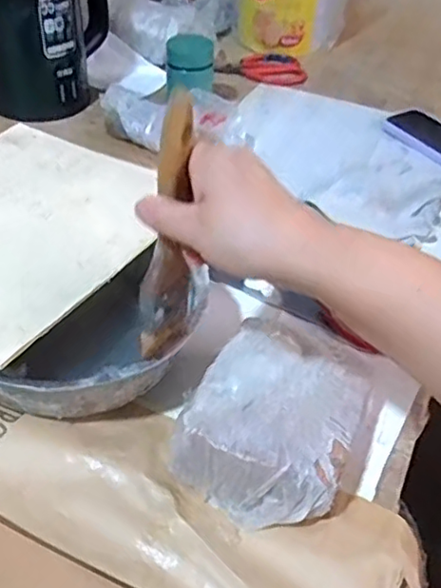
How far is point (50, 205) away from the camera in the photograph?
55.8 cm

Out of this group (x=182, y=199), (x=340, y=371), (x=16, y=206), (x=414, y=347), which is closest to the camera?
(x=414, y=347)

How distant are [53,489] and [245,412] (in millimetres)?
150

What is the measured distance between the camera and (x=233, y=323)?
1.833 ft

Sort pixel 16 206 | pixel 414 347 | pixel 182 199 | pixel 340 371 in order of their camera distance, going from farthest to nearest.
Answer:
pixel 16 206 > pixel 340 371 > pixel 182 199 > pixel 414 347

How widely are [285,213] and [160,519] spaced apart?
0.225m

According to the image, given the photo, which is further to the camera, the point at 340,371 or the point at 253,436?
the point at 340,371

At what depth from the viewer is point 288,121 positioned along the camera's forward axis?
3.066ft

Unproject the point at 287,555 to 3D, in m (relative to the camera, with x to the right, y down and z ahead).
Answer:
(0.045, 0.178, 0.400)

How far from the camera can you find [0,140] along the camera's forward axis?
0.647 metres

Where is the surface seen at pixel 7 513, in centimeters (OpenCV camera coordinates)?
(-15.1, 15.5, 40.8)

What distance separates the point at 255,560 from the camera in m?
0.394

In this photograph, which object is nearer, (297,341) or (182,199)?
(182,199)

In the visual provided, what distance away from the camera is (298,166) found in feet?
2.798

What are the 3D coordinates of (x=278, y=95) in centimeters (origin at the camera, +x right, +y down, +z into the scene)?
(8.7, -29.8, 97.7)

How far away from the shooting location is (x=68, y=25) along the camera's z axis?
0.827m

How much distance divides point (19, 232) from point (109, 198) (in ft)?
0.301

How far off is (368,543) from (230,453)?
116 mm

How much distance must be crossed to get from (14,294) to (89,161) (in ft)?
0.705

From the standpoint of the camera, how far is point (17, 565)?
1.171 feet

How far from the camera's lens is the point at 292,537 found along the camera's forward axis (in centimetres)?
40.9

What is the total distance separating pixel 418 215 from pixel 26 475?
0.513 metres
